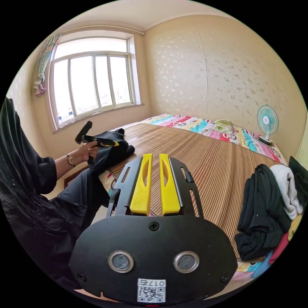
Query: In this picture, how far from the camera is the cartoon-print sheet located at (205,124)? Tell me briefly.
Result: I'd estimate 1.24m.
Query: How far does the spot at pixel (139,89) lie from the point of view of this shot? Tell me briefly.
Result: Around 1.80m.
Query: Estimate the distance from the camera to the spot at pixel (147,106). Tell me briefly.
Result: 2.20m from the camera.
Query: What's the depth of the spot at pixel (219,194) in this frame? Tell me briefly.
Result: Estimated at 0.34m.
